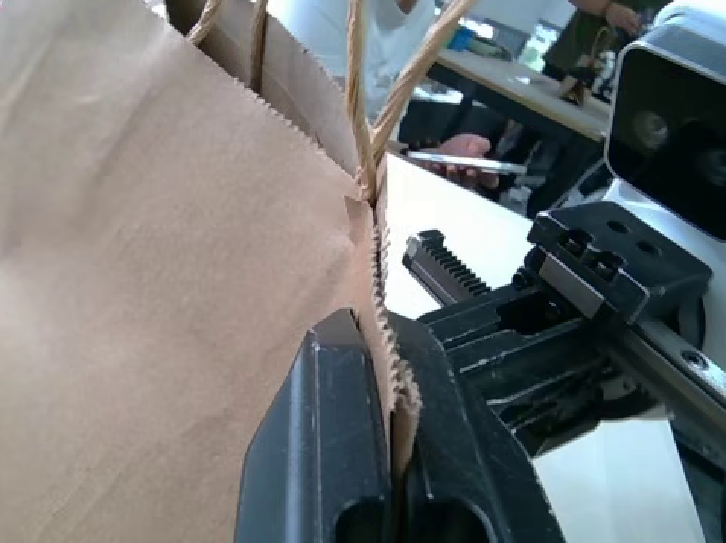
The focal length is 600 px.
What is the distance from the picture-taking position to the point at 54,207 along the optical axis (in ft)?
0.490

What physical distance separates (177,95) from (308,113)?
32 mm

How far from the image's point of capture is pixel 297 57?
0.125m

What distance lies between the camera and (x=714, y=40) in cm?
14.1

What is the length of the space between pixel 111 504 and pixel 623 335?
0.116m

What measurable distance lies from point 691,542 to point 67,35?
0.376 metres

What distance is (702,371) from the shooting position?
0.436ft

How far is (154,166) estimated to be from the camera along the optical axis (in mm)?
129

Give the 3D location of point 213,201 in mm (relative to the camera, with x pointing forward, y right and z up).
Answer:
(119, -30, 14)

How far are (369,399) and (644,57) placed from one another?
11.9 centimetres

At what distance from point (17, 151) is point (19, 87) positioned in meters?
0.022

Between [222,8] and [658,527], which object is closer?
[222,8]

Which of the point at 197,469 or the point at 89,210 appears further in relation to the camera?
the point at 89,210

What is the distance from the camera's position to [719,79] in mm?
135

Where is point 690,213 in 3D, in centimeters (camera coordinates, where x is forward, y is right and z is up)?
(15.9, 8.3, 1.4)

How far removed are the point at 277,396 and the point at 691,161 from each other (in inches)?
5.03

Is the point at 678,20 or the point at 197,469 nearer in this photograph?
the point at 197,469

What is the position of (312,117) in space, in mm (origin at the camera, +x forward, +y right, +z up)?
(121, -10, 30)

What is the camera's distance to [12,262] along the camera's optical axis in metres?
0.161

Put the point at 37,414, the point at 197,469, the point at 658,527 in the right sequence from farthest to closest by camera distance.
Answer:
the point at 658,527, the point at 37,414, the point at 197,469

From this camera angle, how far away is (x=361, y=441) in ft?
0.201

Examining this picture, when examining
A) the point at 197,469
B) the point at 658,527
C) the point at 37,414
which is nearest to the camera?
the point at 197,469

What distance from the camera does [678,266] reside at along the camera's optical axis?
0.497 feet
